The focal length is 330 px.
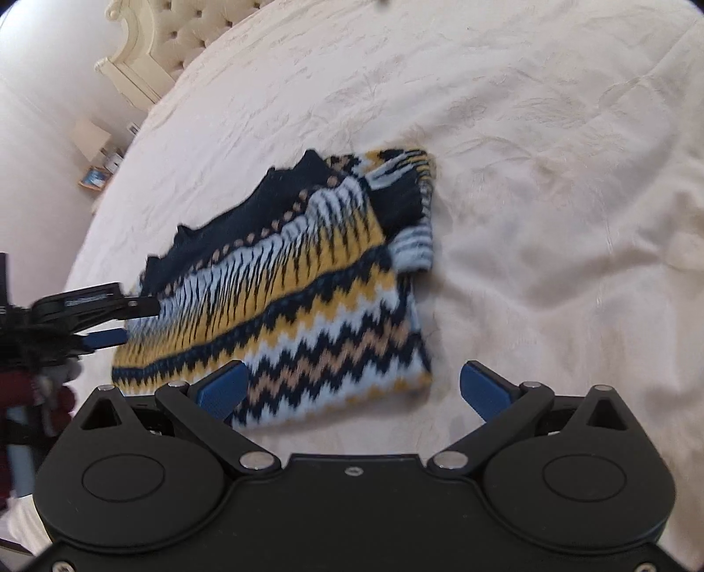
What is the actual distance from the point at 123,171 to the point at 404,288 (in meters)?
1.267

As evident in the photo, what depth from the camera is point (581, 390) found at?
15.1 cm

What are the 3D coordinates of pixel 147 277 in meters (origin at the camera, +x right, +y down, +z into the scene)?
(-0.302, -0.023, 0.406)

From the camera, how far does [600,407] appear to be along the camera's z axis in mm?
68

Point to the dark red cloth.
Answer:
(66, 399)

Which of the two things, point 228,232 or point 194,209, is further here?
point 194,209

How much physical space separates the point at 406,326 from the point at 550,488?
6.00 inches

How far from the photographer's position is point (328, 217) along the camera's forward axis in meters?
0.273

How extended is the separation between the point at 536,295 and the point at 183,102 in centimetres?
131.4

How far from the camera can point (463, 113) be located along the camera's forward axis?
0.273m

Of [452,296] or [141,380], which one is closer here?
[452,296]

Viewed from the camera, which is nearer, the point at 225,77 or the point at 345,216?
the point at 345,216

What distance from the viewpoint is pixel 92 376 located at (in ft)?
1.397

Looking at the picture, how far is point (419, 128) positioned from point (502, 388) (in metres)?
0.279

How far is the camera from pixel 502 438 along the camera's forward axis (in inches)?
2.44

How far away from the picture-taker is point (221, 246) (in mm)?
345

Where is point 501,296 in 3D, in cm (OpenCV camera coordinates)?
(9.1, 0.2, 19.1)

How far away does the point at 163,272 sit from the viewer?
38.7cm
